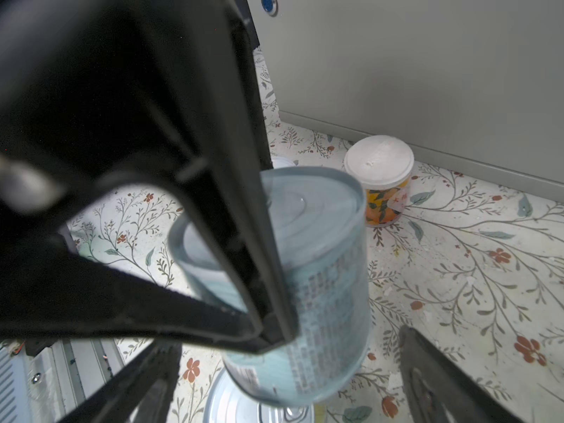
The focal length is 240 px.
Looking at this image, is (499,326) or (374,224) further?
(374,224)

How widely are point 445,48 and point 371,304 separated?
0.765ft

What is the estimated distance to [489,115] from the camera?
22.0 cm

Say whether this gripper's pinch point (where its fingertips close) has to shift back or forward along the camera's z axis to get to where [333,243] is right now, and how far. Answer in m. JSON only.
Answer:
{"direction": "back", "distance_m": 0.027}

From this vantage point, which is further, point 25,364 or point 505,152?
point 25,364

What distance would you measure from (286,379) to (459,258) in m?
0.23

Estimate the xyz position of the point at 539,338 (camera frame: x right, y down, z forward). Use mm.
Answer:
(202, 93, 180)

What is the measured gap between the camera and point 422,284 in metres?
0.23

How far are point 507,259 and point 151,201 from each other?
18.95 inches

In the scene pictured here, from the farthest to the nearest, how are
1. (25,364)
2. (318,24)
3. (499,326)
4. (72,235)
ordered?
(72,235)
(25,364)
(318,24)
(499,326)

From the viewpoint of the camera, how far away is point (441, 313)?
20.7 centimetres

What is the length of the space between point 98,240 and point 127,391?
41.0 cm

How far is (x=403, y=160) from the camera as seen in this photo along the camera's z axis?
22.1 centimetres

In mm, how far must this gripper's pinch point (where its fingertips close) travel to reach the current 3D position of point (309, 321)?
27

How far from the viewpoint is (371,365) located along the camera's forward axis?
0.659 ft

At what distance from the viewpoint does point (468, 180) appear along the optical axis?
0.27m

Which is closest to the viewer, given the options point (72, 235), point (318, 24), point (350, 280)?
point (350, 280)

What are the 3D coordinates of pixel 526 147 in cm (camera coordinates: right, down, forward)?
(23.7, -5.8, 21.8)

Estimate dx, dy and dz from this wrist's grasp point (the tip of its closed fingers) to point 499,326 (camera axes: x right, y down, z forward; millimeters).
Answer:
(177, 41, 95)

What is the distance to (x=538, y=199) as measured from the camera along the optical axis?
238mm

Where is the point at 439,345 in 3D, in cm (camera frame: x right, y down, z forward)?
(13.1, 10.5, 19.5)

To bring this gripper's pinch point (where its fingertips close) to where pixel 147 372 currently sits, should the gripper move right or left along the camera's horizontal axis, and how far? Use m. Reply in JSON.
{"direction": "left", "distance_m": 0.044}

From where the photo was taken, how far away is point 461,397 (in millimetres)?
60

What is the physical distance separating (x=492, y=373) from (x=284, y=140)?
14.41 inches

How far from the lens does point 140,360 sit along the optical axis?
7.7 cm

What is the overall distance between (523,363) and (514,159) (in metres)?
0.18

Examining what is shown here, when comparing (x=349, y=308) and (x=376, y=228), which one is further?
(x=376, y=228)
